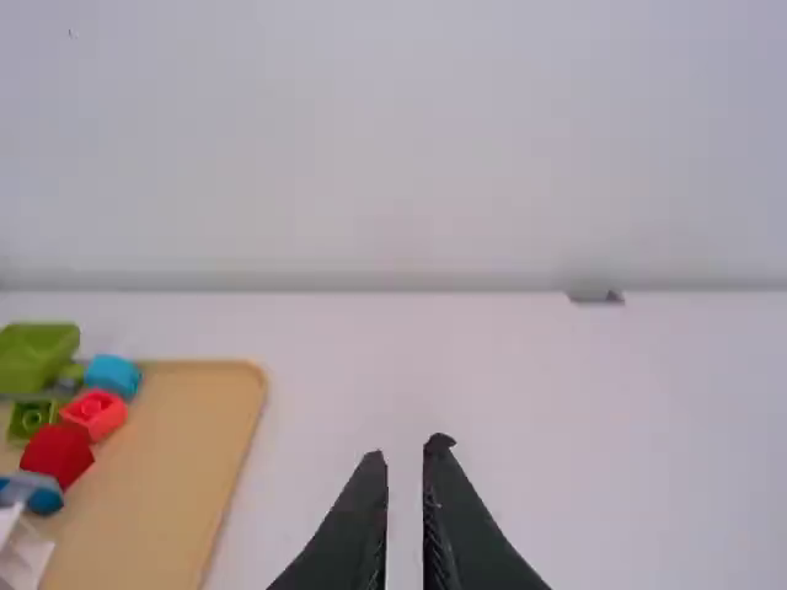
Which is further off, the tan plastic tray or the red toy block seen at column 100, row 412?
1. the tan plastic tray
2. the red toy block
2
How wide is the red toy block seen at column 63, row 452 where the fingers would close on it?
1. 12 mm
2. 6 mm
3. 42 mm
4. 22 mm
3
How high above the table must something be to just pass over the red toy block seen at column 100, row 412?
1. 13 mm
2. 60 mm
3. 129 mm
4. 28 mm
4
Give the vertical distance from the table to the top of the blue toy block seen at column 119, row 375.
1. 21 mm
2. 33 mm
2
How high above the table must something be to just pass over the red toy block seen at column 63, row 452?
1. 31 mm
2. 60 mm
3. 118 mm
1
